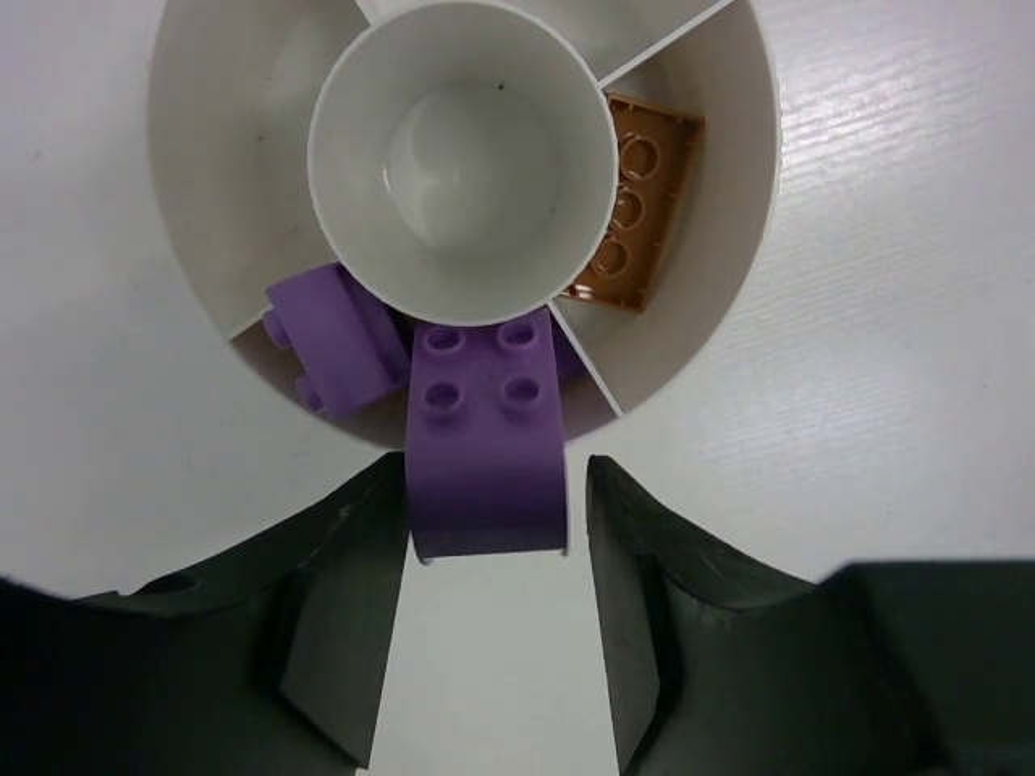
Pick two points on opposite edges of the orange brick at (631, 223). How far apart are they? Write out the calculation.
True size ≈ 6.0 cm
Edge pixels: (613, 306), (657, 107)
Apparent size = √((657 − 613)² + (306 − 107)²) = 204 px
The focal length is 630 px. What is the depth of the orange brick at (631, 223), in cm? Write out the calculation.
Depth = focal length × true size / apparent size = 630 × 6.0 / 204 = 18.5 cm
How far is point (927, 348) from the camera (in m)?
0.260
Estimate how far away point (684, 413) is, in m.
0.266
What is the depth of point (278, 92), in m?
0.203
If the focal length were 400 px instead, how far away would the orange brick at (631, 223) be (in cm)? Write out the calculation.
Depth = focal length × true size / apparent size = 400 × 6.0 / 204 = 11.8 cm
